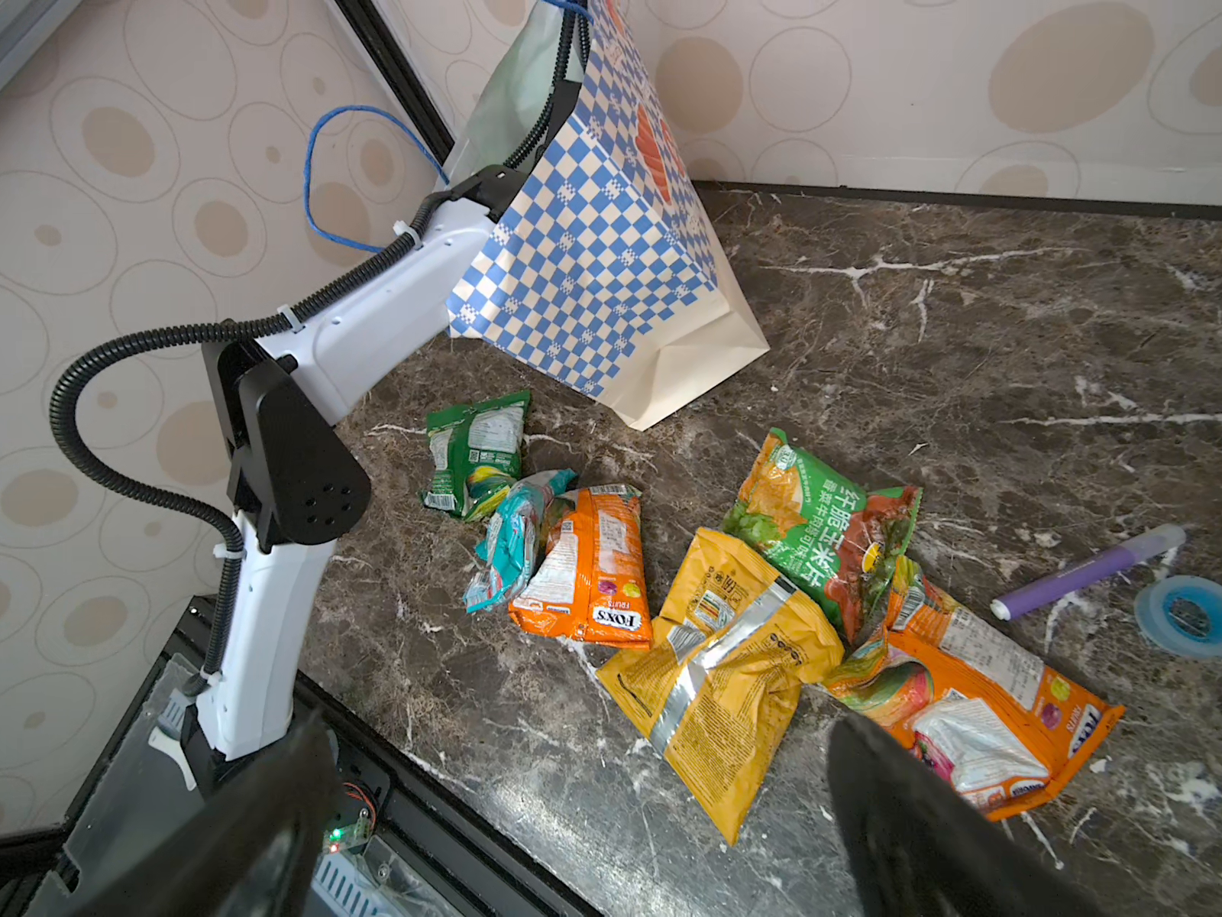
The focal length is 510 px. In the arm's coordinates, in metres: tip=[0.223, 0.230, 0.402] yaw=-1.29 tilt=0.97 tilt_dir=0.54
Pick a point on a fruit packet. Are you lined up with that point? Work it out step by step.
Fruit packet: at (832, 533)
Where the gripper would land, going straight down: (742, 733)
Gap right in the picture ≈ 0.087 m
Gap up in the picture ≈ 0.137 m
Picture right, in the arm's axes = (cos(yaw), sin(yaw)) = (cos(-1.29), sin(-1.29)) = (0.277, -0.961)
Picture up, in the arm's axes = (-sin(yaw), cos(yaw)) = (0.961, 0.277)
Move = gap right × picture right + gap up × picture up = 0.087 × (0.277, -0.961) + 0.137 × (0.961, 0.277) = (0.156, -0.046) m
New position = tip + move = (0.223, 0.230) + (0.156, -0.046) = (0.379, 0.184) m
Distance to move = √(0.156² + (-0.046)²) = 0.163 m
Lined up (within 0.02 m)? 0.163 ≥ 0.02, so no
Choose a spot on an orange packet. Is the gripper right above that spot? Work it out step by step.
Orange packet: at (583, 600)
Where the gripper would land, going straight down: (742, 733)
Gap right in the picture ≈ -0.125 m
Gap up in the picture ≈ 0.096 m
Picture right, in the arm's axes = (cos(yaw), sin(yaw)) = (cos(-1.29), sin(-1.29)) = (0.277, -0.961)
Picture up, in the arm's axes = (-sin(yaw), cos(yaw)) = (0.961, 0.277)
Move = gap right × picture right + gap up × picture up = -0.125 × (0.277, -0.961) + 0.096 × (0.961, 0.277) = (0.058, 0.147) m
New position = tip + move = (0.223, 0.230) + (0.058, 0.147) = (0.281, 0.377) m
Distance to move = √(0.058² + 0.147²) = 0.158 m
Lined up (within 0.02 m)? 0.158 ≥ 0.02, so no
